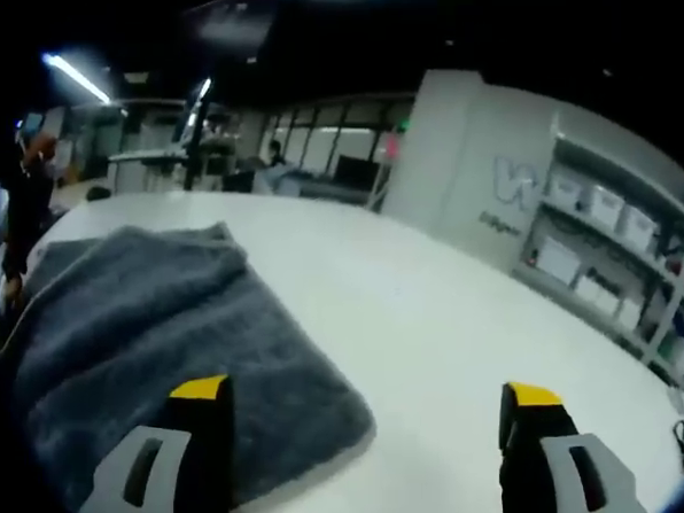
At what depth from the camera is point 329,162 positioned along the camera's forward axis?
4.67 m

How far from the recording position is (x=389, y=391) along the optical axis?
164mm

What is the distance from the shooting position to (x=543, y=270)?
1.53 metres

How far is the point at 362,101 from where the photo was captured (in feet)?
13.18

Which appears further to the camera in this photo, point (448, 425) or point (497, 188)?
point (497, 188)

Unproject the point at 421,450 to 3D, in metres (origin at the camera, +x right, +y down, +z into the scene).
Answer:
(0.050, 0.125, 0.114)

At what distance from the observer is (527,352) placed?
253mm

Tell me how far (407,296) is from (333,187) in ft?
7.81

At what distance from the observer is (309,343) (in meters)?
0.19

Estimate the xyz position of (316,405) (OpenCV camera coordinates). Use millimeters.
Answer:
(-18, 93, 132)

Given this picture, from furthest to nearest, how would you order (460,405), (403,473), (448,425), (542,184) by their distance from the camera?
1. (542,184)
2. (460,405)
3. (448,425)
4. (403,473)

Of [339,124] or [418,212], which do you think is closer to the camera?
[418,212]

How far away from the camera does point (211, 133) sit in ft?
13.91

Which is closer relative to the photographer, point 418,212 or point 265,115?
point 418,212

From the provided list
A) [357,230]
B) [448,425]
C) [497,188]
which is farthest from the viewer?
[497,188]

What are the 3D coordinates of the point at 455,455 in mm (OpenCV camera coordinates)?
(74, 134, 110)

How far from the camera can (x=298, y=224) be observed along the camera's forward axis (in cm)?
57.3

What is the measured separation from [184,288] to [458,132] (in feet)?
9.41

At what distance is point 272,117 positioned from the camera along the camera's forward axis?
538.7 cm

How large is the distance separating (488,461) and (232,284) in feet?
0.92

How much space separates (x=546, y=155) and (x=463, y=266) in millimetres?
2288

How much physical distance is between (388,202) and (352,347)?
2849 mm

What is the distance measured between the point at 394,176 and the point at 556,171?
1883 millimetres
